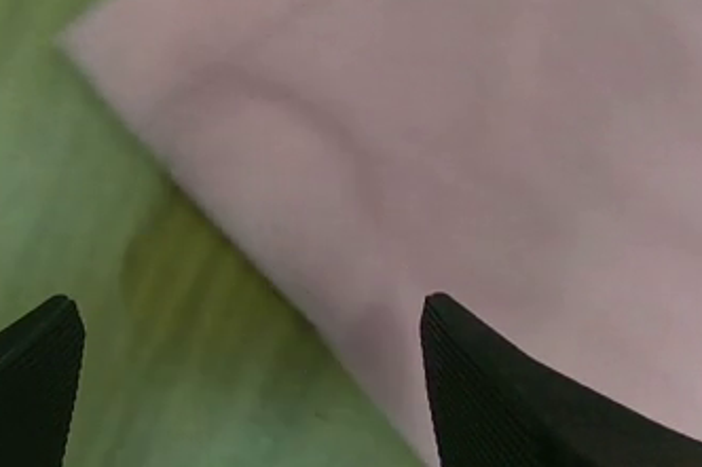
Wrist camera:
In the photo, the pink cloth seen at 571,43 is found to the right of the gripper.
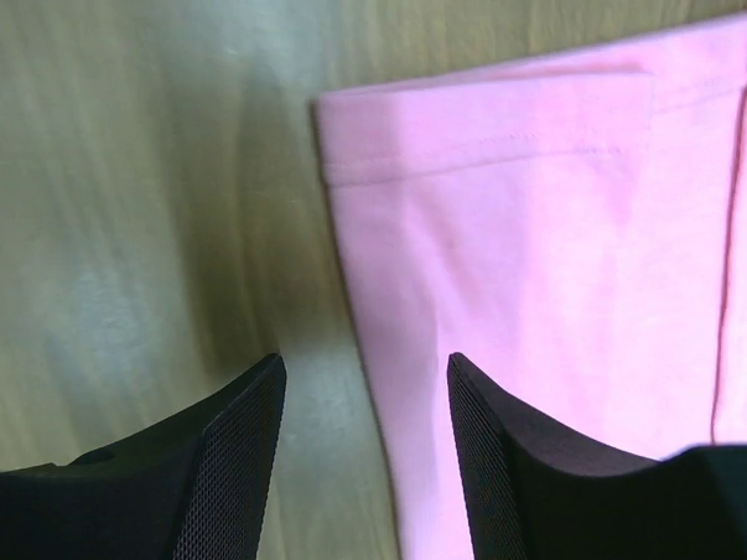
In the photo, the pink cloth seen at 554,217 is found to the right of the gripper.
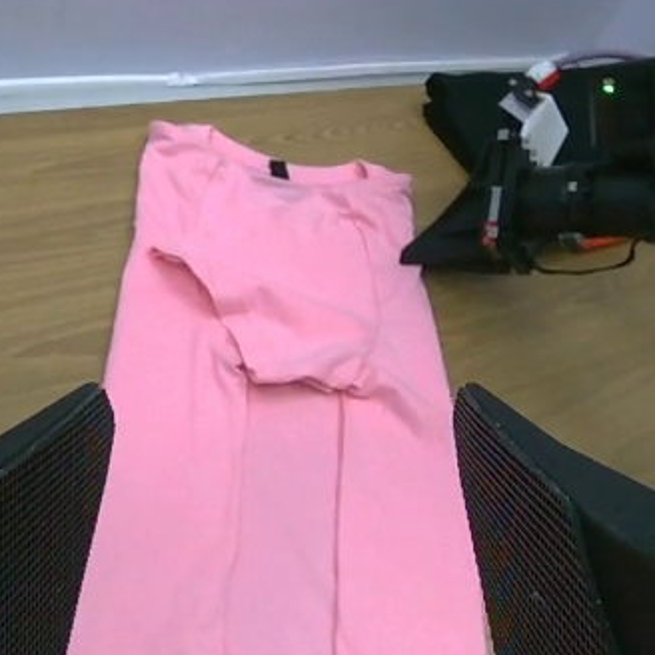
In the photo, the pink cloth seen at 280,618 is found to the left of the gripper.
